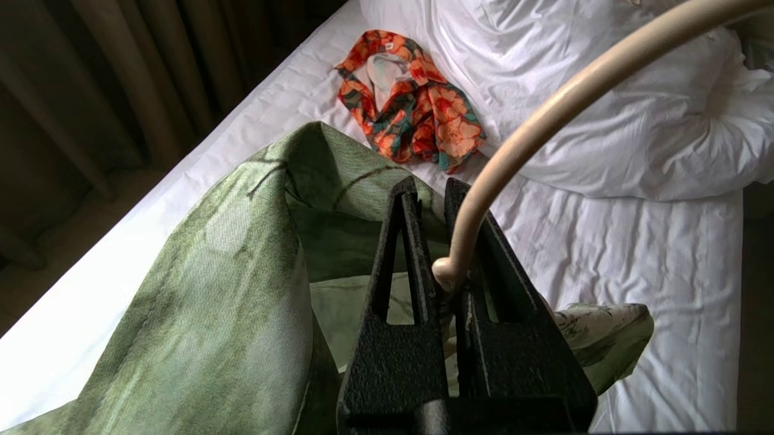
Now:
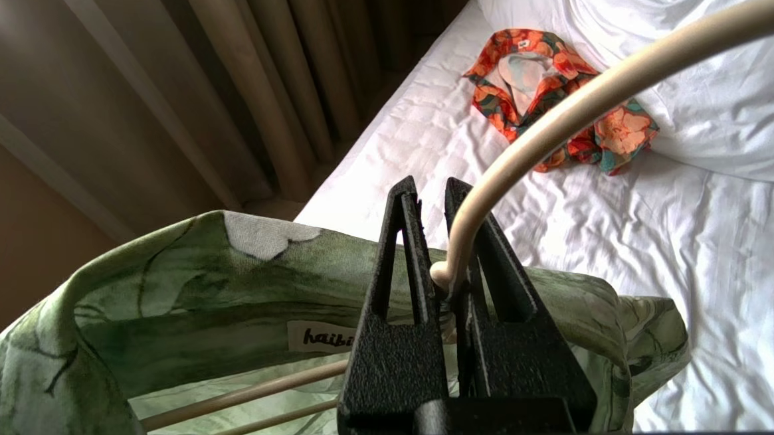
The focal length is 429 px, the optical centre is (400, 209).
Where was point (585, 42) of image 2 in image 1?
[440, 53]
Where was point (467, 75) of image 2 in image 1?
[338, 68]
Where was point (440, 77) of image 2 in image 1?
[312, 66]
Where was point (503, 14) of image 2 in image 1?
[377, 15]
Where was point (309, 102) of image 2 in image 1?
[187, 71]
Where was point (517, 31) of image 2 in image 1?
[385, 33]
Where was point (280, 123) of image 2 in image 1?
[152, 90]
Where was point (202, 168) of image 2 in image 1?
[57, 129]
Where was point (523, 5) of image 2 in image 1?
[393, 9]
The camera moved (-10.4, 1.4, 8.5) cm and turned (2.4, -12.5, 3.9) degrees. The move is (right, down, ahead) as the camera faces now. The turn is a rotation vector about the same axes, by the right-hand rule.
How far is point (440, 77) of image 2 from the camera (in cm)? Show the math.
In image 1: (312, 66)
Lens distortion: small
With the camera's turn undone = (312, 66) rotated by (-2.4, 12.5, -3.9) degrees = (399, 92)
Shift in x = 399 - 440 = -41 px
Pixels from centre = 399 - 400 = -1 px
Depth = (focal length × move right - pixels from centre × move ahead) / shift = (429 × (-10.4) - (-1) × 8.5) / (-41) = (-4461.6 - (-8.5)) / (-41) = -4453.1 / (-41) = 108.6 cm
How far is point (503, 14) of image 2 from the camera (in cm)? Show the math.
In image 1: (377, 15)
Lens distortion: small
With the camera's turn undone = (377, 15) rotated by (-2.4, 12.5, -3.9) degrees = (458, 34)
Shift in x = 458 - 503 = -45 px
Pixels from centre = 458 - 400 = 58 px
Depth = (focal length × move right - pixels from centre × move ahead) / shift = (429 × (-10.4) - 58 × 8.5) / (-45) = (-4461.6 - 493) / (-45) = -4954.6 / (-45) = 110.1 cm
